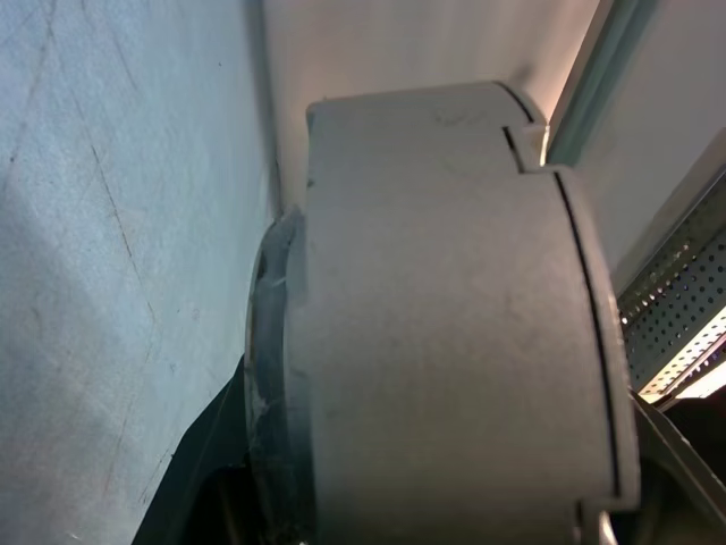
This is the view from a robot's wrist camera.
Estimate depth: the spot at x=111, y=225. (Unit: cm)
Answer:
The depth is 19.9 centimetres.
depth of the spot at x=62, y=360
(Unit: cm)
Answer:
I'd say 16.2 centimetres.
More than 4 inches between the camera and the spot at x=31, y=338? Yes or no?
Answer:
Yes.
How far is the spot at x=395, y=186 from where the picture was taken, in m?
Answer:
About 0.063 metres.
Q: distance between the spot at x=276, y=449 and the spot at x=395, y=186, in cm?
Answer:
Around 4.0 centimetres.
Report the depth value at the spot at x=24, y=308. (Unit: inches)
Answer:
Estimated at 5.6 inches.
